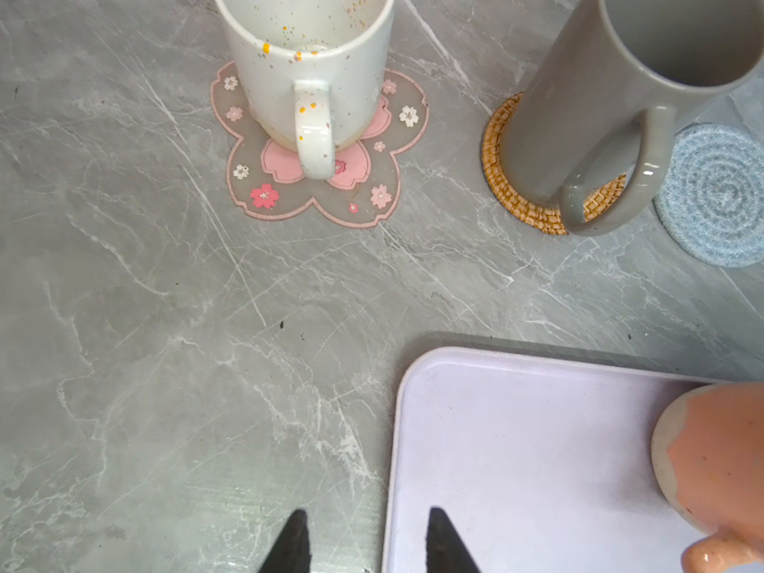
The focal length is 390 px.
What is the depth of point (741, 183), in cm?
29.0
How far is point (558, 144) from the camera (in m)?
0.221
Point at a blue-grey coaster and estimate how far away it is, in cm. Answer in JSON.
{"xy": [724, 199], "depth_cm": 28.6}
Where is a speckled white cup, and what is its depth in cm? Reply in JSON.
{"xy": [307, 22], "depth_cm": 26.0}
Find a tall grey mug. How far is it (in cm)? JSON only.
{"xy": [662, 39], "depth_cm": 21.2}
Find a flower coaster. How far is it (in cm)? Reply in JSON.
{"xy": [272, 189], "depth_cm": 26.7}
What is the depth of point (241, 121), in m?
0.276
